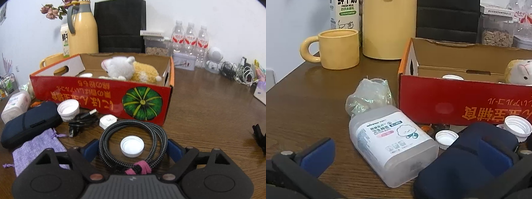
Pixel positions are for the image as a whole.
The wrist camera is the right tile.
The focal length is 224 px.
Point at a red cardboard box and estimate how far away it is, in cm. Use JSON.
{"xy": [497, 106], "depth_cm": 28.4}
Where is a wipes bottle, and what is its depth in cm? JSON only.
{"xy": [392, 141], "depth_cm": 21.2}
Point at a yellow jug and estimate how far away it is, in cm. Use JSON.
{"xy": [390, 4], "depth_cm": 50.0}
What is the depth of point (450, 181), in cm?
18.7
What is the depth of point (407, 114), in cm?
30.1
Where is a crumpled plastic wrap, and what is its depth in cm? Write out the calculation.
Pixel: (369, 94)
Opposite edges: (346, 101), (389, 89)
Size in the image = √((389 - 346)² + (101 - 89)²) = 45 px
Physical size ≈ 6.0 cm
Distance = focal length · physical size / size in the image = 224 · 6.0 / 45 = 29.9 cm
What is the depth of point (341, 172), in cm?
22.1
